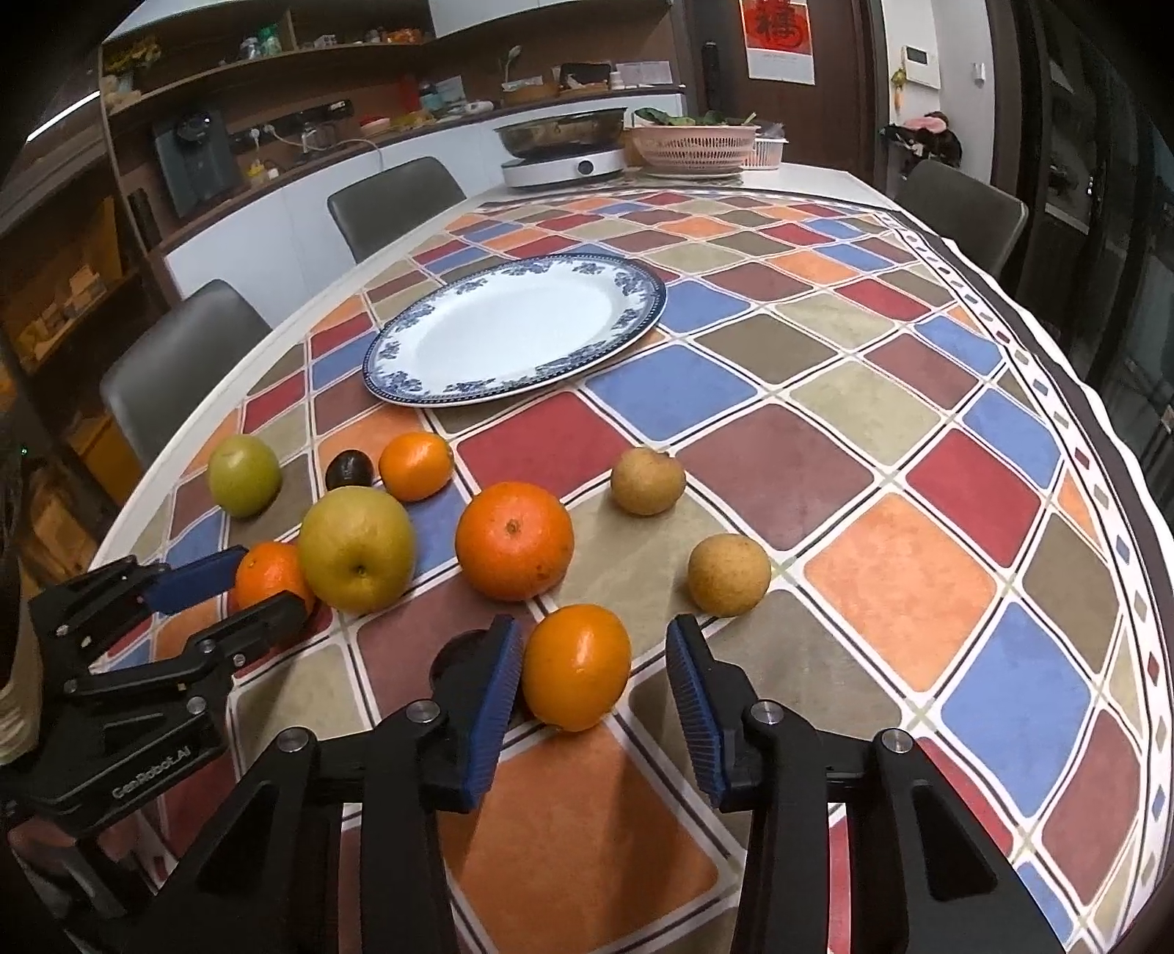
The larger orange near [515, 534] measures 4.0 centimetres across.
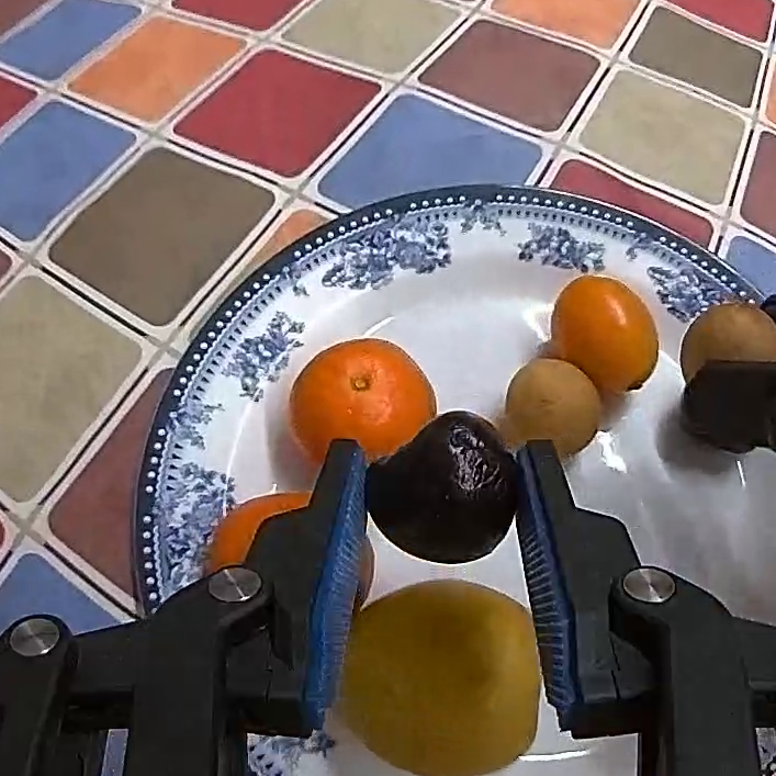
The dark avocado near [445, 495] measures 2.6 centimetres across.
